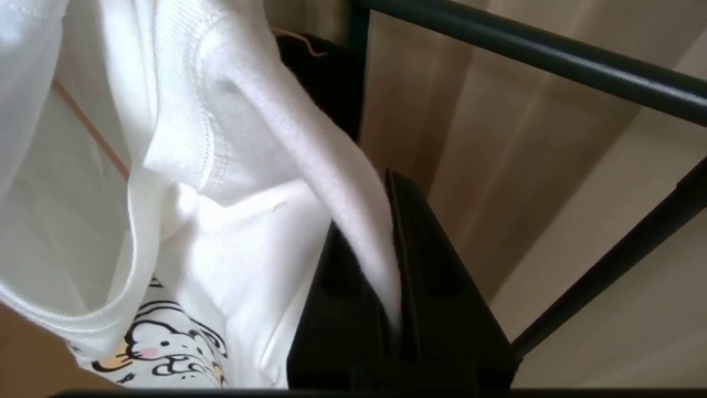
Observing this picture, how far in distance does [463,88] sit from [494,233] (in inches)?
10.36

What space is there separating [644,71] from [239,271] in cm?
24.2

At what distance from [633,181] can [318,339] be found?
1.575ft

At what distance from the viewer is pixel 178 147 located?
5.24 inches

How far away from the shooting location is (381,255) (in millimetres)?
91

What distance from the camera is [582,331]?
654 mm

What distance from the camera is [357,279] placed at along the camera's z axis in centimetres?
9.4

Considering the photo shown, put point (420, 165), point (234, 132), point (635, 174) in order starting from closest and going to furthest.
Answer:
point (234, 132) → point (635, 174) → point (420, 165)

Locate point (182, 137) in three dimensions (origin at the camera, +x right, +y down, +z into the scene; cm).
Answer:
(-6.1, -2.3, 13.0)

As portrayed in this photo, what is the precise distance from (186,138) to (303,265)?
0.067m

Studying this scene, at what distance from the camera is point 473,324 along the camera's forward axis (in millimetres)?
80

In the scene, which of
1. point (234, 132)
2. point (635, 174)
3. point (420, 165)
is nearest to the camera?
point (234, 132)

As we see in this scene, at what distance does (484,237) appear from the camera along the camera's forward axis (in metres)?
0.637

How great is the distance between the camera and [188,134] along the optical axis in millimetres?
129

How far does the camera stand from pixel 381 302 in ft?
0.291

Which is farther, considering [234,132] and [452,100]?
[452,100]

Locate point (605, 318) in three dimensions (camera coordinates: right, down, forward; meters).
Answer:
(0.436, 0.202, 0.594)

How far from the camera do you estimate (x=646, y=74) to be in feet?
0.638

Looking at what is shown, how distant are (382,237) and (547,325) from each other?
36.2cm

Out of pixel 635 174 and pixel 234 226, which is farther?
pixel 635 174

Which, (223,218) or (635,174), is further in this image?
(635,174)

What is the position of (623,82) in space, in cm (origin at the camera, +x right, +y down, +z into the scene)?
(15.6, -6.7, 19.9)

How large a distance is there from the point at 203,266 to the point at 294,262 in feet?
0.188
